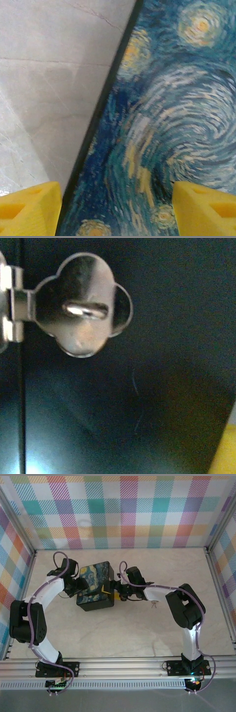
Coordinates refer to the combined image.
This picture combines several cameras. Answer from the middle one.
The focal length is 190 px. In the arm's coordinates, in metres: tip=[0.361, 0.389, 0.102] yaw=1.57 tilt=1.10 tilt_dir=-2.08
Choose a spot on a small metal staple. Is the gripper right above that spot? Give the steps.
Small metal staple: at (86, 310)
Where the gripper would land: (99, 429)
Gap right in the image: about 0.030 m, after correcting for the viewing angle (in raw pixels, the point is left of the landing spot)
Gap up in the image: about 0.049 m
Image right, in the arm's axes = (cos(yaw), sin(yaw)) = (cos(1.57), sin(1.57)) = (0.001, 1.000)
Image up, in the arm's axes = (-sin(yaw), cos(yaw)) = (-1.000, 0.001)
Move = gap right * image right + gap up * image up = 0.030 * (0.001, 1.000) + 0.049 * (-1.000, 0.001) = (-0.049, 0.030) m
Target = tip + move = (0.361, 0.389) + (-0.049, 0.030) = (0.312, 0.419) m
Length of the move = sqrt((-0.049)^2 + 0.030^2) = 0.057 m
Lined up (within 0.02 m)? 0.057 >= 0.02, so no
